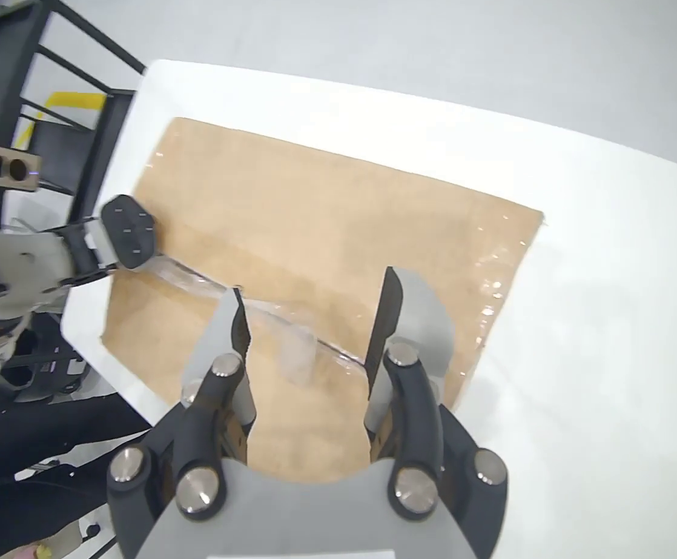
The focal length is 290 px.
Question: What distance separates the box at x=305, y=217 from the camera?
[1] 59.8 centimeters
[2] 20.4 centimeters
[3] 34.9 centimeters
[4] 102.4 centimeters
Answer: [2] 20.4 centimeters

Question: What distance separates point x=215, y=502 from the camera?
[1] 5.4 centimeters
[2] 3.4 centimeters
Answer: [1] 5.4 centimeters

Question: What distance separates the tape at x=281, y=321 from the camera?
[1] 38.1 centimeters
[2] 19.4 centimeters
[3] 74.8 centimeters
Answer: [2] 19.4 centimeters

Question: What distance separates point x=393, y=410 from the camera?
[1] 4.5 centimeters
[2] 7.8 centimeters
Answer: [2] 7.8 centimeters

Question: What distance separates point x=436, y=131 from the camera?
[1] 60.2 centimeters
[2] 34.4 centimeters
[3] 105.3 centimeters
Answer: [2] 34.4 centimeters

Question: What distance separates point x=36, y=538 from the camera?
[1] 143.3 centimeters
[2] 87.5 centimeters
[3] 32.7 centimeters
[4] 53.5 centimeters
Answer: [4] 53.5 centimeters

Question: What's the camera depth reading for point x=304, y=399?
[1] 19.3 centimeters
[2] 33.6 centimeters
Answer: [1] 19.3 centimeters

Question: Distance of point x=285, y=40 from the lens?
[1] 106.5 centimeters
[2] 152.0 centimeters
Answer: [1] 106.5 centimeters

